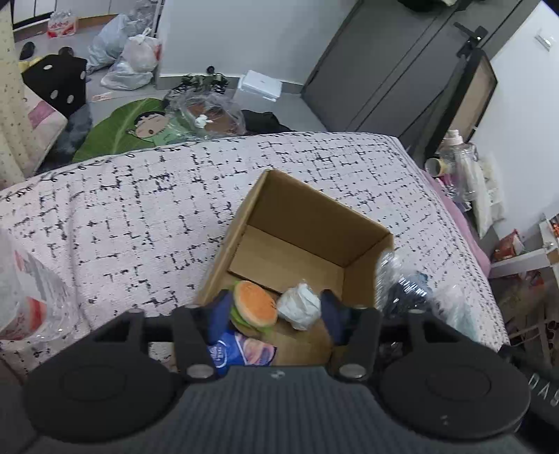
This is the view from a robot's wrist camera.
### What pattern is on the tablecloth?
Small dark markings on white

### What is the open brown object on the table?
It is a cardboard box.

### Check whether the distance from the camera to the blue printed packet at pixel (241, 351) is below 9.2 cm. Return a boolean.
false

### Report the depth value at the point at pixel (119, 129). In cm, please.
82.9

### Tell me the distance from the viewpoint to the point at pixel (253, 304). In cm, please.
23.3

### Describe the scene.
An open cardboard box sits on a table covered with a patterned cloth, holding a few small items. Black gripper parts show along the bottom edge. Clear plastic items and other clutter lie around the table, with plastic bags in the background.

